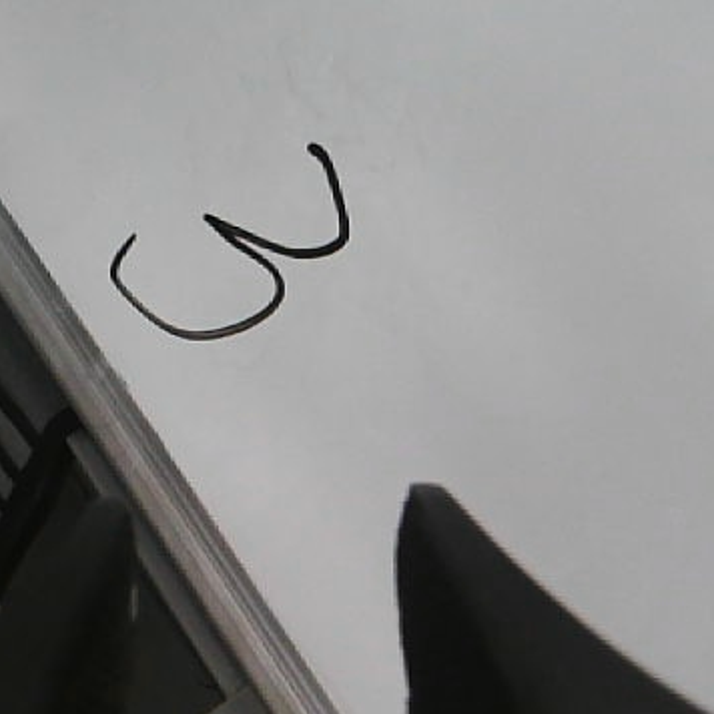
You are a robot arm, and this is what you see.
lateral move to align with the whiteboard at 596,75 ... 88mm to the right
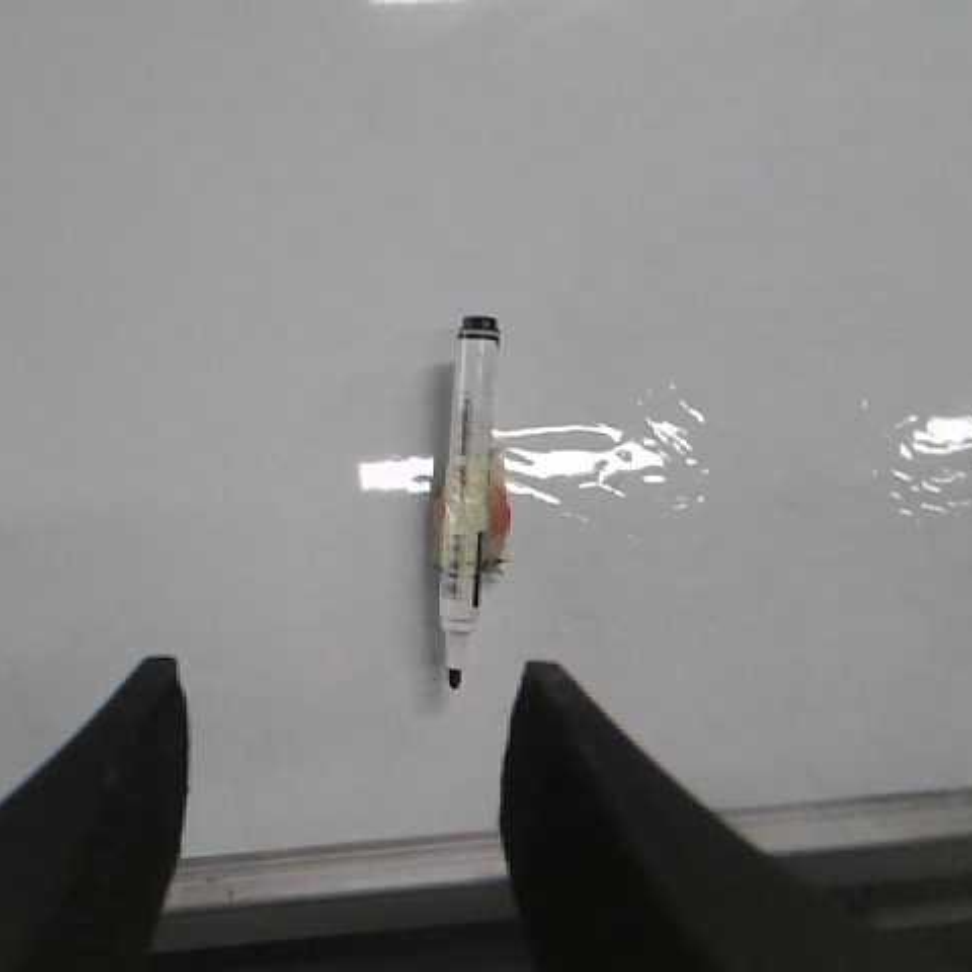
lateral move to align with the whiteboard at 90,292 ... 96mm to the left
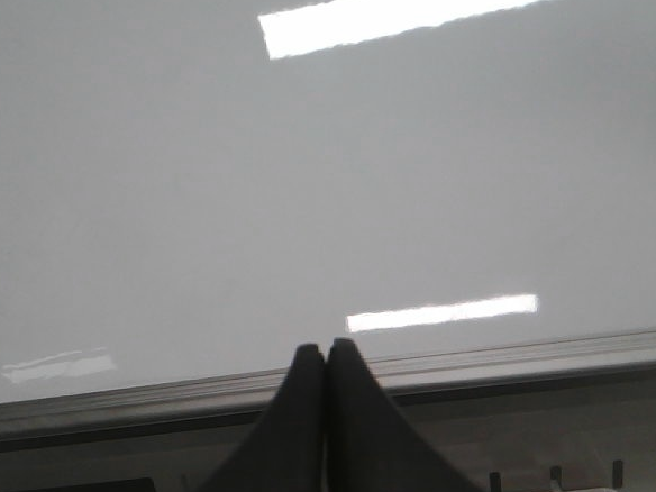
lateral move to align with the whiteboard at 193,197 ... 82mm to the left
